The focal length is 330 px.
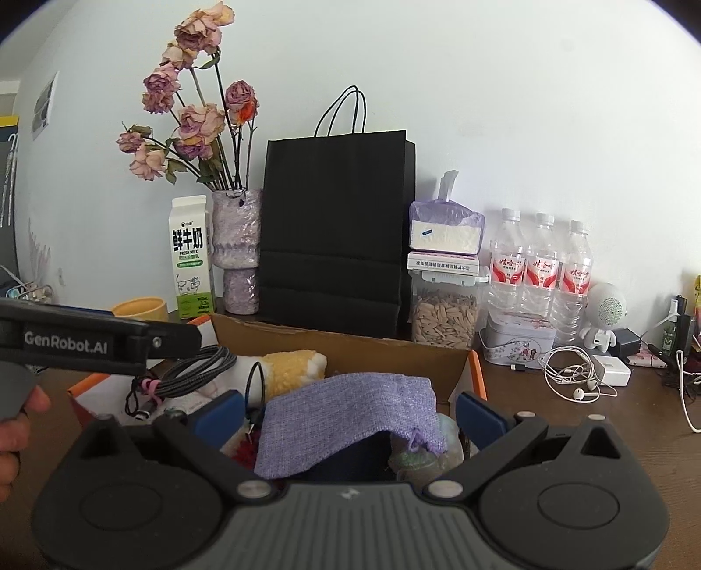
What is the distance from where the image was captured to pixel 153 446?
74 mm

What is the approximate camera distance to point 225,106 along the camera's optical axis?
41.6 cm

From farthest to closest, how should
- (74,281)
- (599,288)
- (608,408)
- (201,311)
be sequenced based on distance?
(74,281)
(201,311)
(599,288)
(608,408)

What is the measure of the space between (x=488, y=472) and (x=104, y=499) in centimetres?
7.9

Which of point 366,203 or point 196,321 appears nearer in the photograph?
point 196,321

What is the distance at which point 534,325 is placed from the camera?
427 millimetres

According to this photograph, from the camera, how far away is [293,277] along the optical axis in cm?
55.2

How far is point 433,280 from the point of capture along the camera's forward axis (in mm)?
443

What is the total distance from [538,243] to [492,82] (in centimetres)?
30.6

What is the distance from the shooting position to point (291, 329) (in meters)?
0.372

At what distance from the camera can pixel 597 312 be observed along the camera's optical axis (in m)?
0.437

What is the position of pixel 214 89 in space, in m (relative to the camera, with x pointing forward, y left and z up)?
(0.598, 0.333, 0.551)

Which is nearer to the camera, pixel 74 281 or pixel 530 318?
pixel 530 318

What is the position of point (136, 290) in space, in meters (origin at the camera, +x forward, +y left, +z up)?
(0.884, 0.692, 0.086)

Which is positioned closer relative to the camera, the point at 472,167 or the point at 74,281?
the point at 472,167

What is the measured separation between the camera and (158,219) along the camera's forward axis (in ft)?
2.524

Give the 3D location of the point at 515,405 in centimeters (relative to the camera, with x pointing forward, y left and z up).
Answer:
(34.7, -19.8, -10.7)

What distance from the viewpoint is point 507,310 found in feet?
1.602

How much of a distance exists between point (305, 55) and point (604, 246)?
69.9 cm

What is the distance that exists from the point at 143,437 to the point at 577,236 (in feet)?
1.961

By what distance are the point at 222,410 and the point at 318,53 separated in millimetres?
699

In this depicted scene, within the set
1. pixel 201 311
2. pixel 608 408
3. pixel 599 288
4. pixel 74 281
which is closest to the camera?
pixel 608 408

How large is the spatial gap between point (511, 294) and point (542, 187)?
0.659 ft
